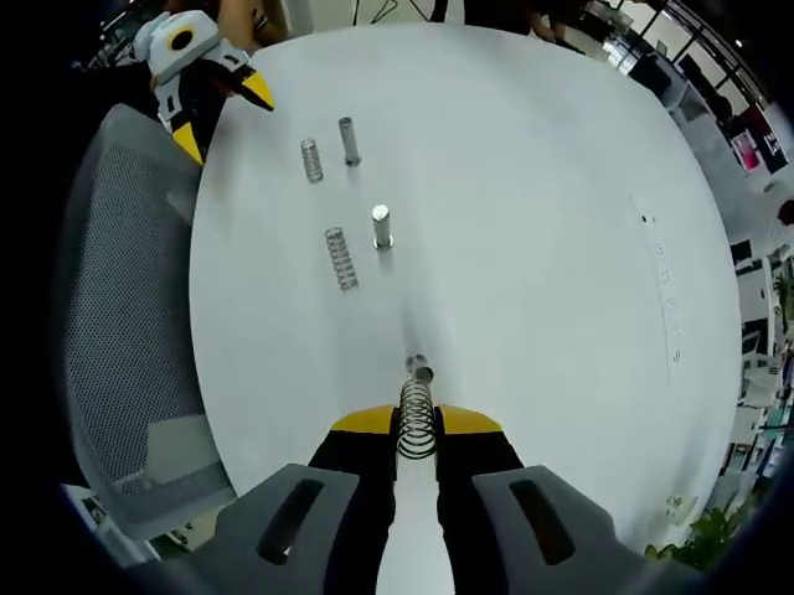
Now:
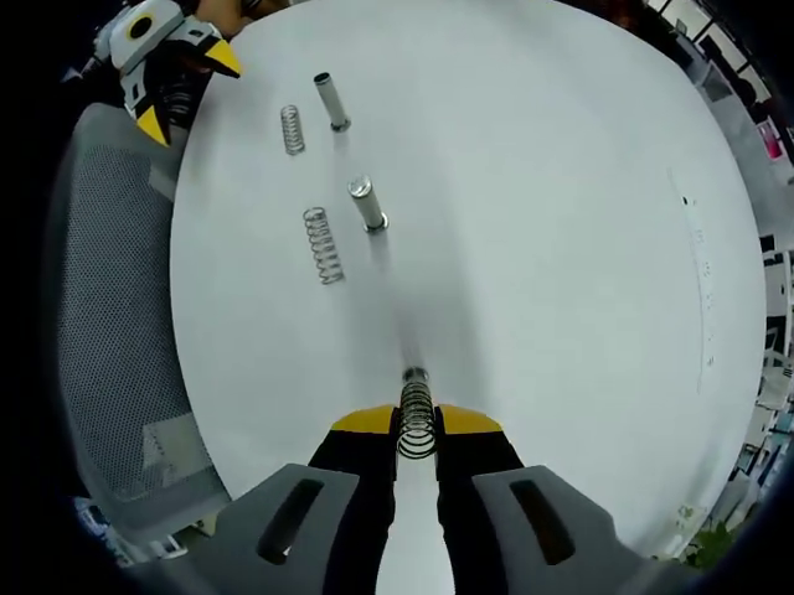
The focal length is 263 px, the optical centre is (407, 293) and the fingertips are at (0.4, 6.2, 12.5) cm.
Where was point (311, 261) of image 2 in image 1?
[330, 271]
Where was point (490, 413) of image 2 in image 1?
[487, 413]
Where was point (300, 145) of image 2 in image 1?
[319, 175]
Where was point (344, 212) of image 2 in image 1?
[358, 232]
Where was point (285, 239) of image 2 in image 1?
[303, 255]
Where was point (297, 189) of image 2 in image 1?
[315, 212]
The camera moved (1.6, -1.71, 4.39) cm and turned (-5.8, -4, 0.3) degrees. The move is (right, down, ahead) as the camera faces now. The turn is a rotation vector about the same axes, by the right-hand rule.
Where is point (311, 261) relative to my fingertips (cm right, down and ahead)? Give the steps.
Same point in image 1: (330, 271)
Lens distortion: small
Corrected for the turn = (330, 271) rotated by (5.8, 4, -0.3) degrees = (349, 245)
Disparity in x = 349 - 311 = 38 px
Pixels from centre = 349 - 407 = -58 px
Depth = (focal length × move right - pixels from centre × move ahead) / disparity = (263 × 1.6 - (-58) × 4.39) / 38 = (420.8 - (-254.62)) / 38 = 675.42 / 38 = 17.8 cm
Right of the camera ≈ -6.8 cm
Down from the camera ≈ -2.2 cm
Offset = (right, down, depth) - fingertips = (-6.8, -2.2, 17.8) - (0.4, 6.2, 12.5) = (-7.2, -8.4, 5.3) cm
If I closed now, would that point be between the fingertips? no
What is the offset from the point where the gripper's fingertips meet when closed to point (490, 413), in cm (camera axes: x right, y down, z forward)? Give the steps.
Same point in image 1: (487, 413)
Lens distortion: too large to triangulate
Depth ≈ 16.0 cm
Right of the camera ≈ 5.7 cm
Down from the camera ≈ 8.2 cm
Offset = (right, down, depth) - fingertips = (5.7, 8.2, 16.0) - (0.4, 6.2, 12.5) = (5.3, 2.0, 3.5) cm
If I closed now, would that point be between the fingertips? no
